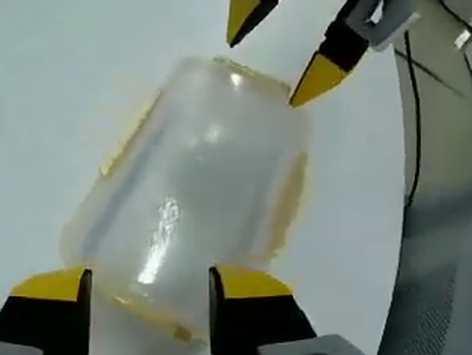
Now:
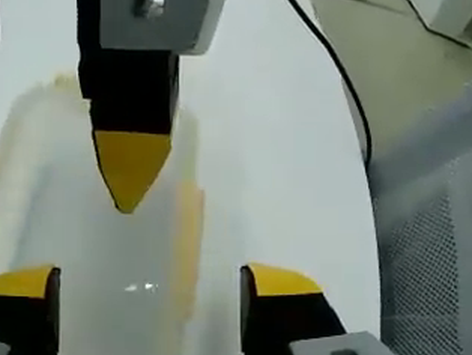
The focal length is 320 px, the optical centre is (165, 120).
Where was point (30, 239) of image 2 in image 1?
[141, 178]
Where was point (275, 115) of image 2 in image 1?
[353, 143]
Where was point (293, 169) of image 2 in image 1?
[356, 189]
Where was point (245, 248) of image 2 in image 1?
[308, 236]
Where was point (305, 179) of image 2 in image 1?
[362, 200]
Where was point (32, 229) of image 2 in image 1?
[145, 169]
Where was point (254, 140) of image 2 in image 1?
[334, 157]
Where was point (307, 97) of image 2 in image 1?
[378, 138]
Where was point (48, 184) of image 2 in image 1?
[168, 138]
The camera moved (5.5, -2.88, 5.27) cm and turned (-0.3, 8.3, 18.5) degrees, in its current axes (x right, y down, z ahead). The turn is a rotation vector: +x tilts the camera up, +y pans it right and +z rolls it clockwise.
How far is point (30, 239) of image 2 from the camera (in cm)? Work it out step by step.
Same point in image 1: (141, 178)
Lens distortion: too large to triangulate
Estimated depth ≈ 20.0 cm
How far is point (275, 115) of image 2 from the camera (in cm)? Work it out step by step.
Same point in image 1: (353, 143)
Lens distortion: too large to triangulate
Estimated depth ≈ 26.1 cm
